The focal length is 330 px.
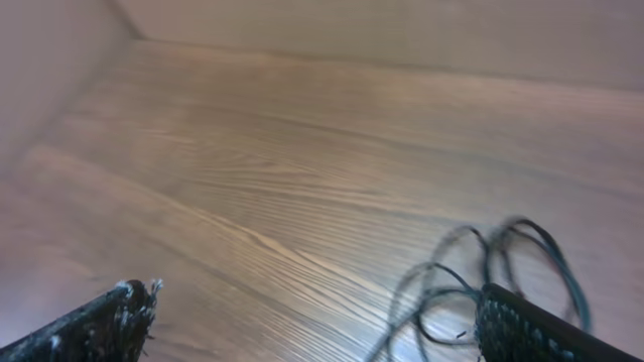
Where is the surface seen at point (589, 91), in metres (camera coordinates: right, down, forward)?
(0.383, -0.129, 0.466)

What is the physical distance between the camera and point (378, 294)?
0.40 metres

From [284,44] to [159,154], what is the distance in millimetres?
340

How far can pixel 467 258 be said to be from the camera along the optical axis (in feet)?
1.31

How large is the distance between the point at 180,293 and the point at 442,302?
0.36m

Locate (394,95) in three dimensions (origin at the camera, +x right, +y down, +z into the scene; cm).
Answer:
(12.4, -14.7, 55.9)

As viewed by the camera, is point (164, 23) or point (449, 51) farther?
point (164, 23)

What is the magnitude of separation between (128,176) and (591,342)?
0.72 metres

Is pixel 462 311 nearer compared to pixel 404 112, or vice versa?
pixel 462 311

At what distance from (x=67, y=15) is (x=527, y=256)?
42.75 inches

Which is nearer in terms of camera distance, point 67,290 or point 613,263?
point 613,263

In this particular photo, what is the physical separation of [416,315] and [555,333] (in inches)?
13.60

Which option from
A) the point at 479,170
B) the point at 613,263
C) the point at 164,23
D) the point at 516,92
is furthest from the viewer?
the point at 164,23

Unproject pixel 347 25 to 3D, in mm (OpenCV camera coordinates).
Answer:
(45, -273, 571)

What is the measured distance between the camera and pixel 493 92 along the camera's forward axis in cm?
50.9

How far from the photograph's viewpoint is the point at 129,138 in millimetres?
700

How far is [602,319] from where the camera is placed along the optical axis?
0.33 meters

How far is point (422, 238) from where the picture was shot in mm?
424

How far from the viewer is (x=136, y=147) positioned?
0.68 meters

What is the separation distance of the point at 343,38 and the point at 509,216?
411 millimetres

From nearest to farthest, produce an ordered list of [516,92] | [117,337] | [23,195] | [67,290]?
[117,337] → [516,92] → [67,290] → [23,195]

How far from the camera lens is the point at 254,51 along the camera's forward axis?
0.73m

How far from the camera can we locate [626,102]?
0.44 metres
